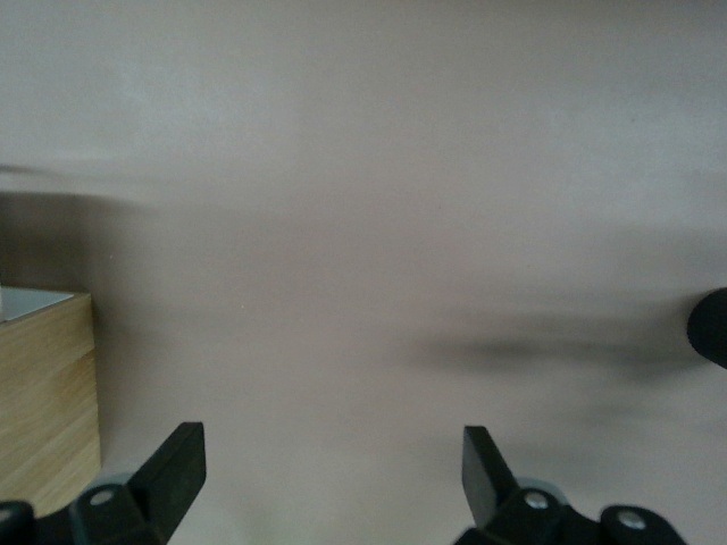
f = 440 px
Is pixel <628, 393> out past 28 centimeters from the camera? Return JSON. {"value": true}
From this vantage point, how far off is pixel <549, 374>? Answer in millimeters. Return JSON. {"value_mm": 562}
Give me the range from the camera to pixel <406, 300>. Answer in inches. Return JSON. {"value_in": 21.4}
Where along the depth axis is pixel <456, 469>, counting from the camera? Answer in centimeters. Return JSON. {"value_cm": 59.8}
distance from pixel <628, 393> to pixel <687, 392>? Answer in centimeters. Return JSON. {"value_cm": 7.5}
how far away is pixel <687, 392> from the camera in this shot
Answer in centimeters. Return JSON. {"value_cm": 56.2}
